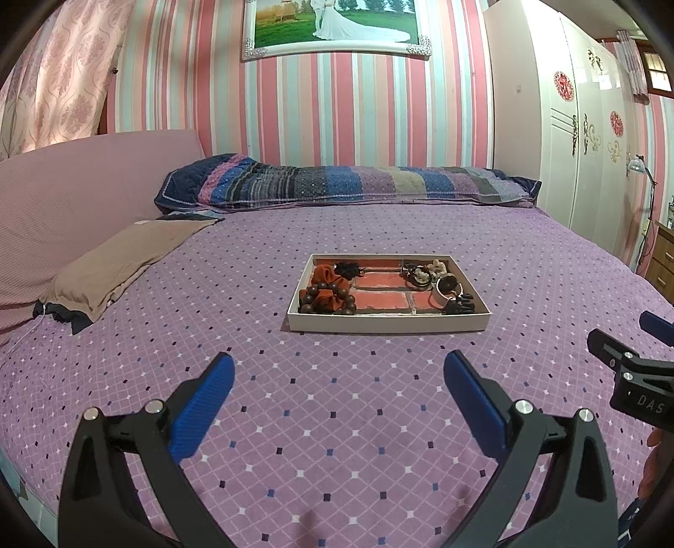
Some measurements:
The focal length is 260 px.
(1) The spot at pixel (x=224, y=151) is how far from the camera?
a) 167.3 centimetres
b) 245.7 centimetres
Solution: a) 167.3 centimetres
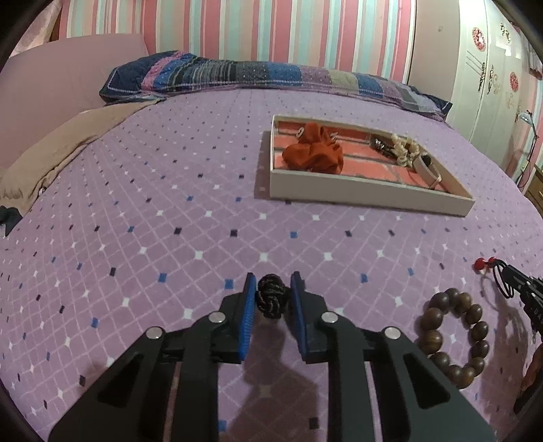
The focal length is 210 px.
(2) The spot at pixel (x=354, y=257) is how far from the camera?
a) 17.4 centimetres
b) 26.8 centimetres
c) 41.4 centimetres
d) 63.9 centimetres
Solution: a) 17.4 centimetres
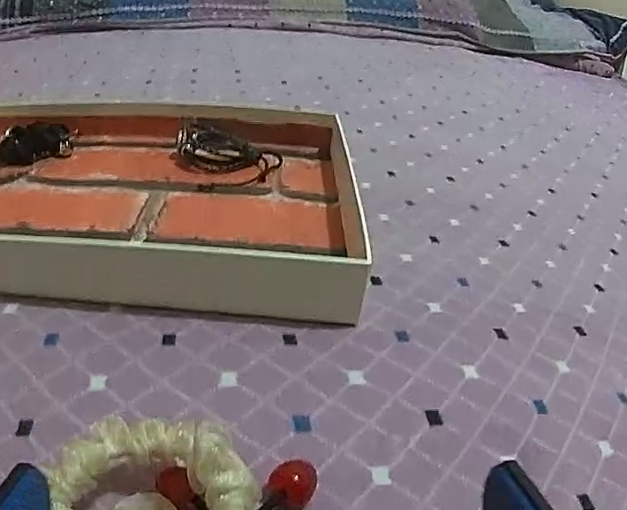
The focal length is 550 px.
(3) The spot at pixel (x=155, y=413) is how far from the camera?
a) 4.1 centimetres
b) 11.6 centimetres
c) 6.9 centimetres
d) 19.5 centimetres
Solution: d) 19.5 centimetres
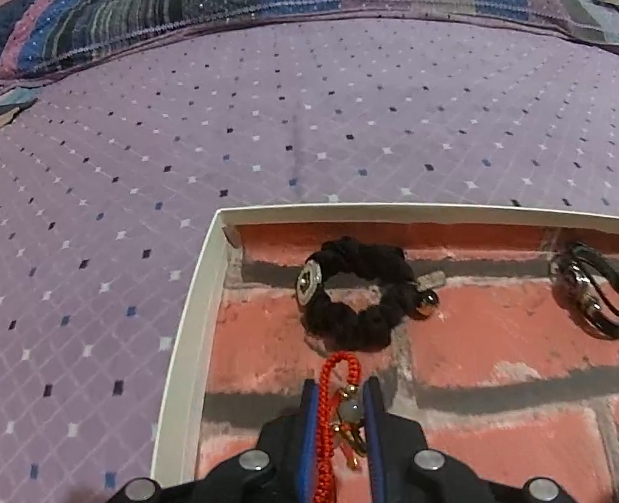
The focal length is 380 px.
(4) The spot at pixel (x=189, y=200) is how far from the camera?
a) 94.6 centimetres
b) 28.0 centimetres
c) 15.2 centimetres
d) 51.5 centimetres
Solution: b) 28.0 centimetres
